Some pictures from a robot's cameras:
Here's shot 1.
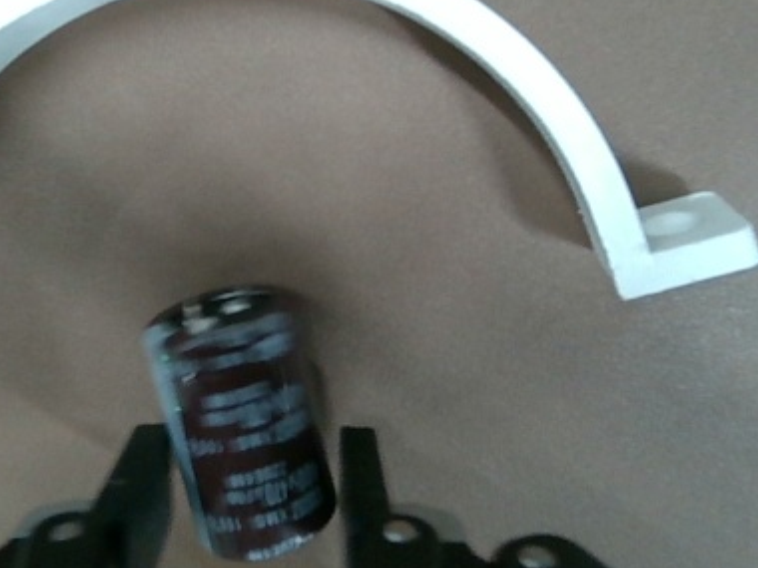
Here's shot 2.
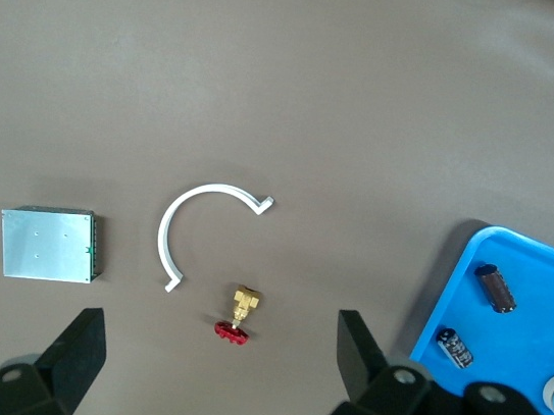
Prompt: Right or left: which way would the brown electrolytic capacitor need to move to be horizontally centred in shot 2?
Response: Left.

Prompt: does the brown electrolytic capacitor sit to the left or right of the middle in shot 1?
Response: Left.

